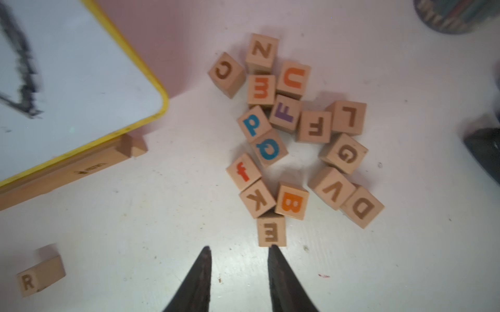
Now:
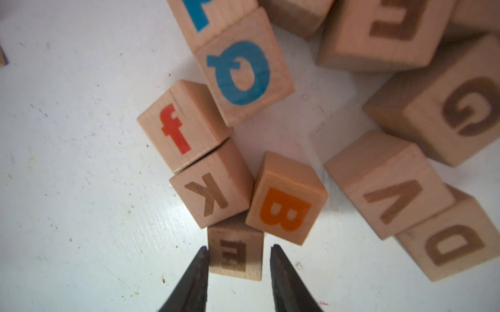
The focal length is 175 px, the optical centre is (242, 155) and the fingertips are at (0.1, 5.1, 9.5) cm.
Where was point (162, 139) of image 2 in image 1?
[237, 176]
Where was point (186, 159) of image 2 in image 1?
[247, 184]
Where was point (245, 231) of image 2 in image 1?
[275, 217]
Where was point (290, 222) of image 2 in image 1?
[295, 207]
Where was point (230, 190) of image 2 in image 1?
[267, 196]
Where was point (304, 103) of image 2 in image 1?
[293, 157]
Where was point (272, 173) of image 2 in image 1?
[284, 186]
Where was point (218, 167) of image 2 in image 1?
[261, 186]
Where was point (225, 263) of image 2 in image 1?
[267, 237]
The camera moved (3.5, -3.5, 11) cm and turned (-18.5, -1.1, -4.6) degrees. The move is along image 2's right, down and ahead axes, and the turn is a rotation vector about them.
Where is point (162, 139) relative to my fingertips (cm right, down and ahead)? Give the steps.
Same point in image 1: (237, 176)
Lens distortion: small
Without the rotation = (237, 176) rotated by (18.5, 1.1, 4.6) degrees = (241, 119)
Disparity in x = 241 − 162 = 79 px
Pixels from centre = 241 − 242 = -1 px
Depth = (focal length × move right − pixels from centre × move ahead) / disparity = (175 × 3.5 − (-1) × 11) / 79 = (612.5 − (-11)) / 79 = 623.5 / 79 = 7.9 cm
Right of the camera = (x − centre x) × depth / focal length = (162 − 242) × 7.9 / 175 = -3.6 cm
Down from the camera = (y − centre y) × depth / focal length = (139 − 155) × 7.9 / 175 = -0.7 cm
From the fingertips = (right, down, depth) − fingertips = (-3.6, -0.7, 7.9) − (0.1, 5.1, 9.5) = (-3.7, -5.8, -1.6) cm
Between the fingers? no
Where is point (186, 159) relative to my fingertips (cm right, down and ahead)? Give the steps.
Same point in image 1: (247, 184)
Lens distortion: small
Without the rotation = (247, 184) rotated by (18.5, 1.1, 4.6) degrees = (250, 128)
Disparity in x = 250 − 186 = 64 px
Pixels from centre = 250 − 242 = 8 px
Depth = (focal length × move right − pixels from centre × move ahead) / disparity = (175 × 3.5 − 8 × 11) / 64 = (612.5 − 88) / 64 = 524.5 / 64 = 8.2 cm
Right of the camera = (x − centre x) × depth / focal length = (186 − 242) × 8.2 / 175 = -2.6 cm
Down from the camera = (y − centre y) × depth / focal length = (159 − 155) × 8.2 / 175 = 0.2 cm
From the fingertips = (right, down, depth) − fingertips = (-2.6, 0.2, 8.2) − (0.1, 5.1, 9.5) = (-2.7, -4.9, -1.3) cm
Between the fingers? no
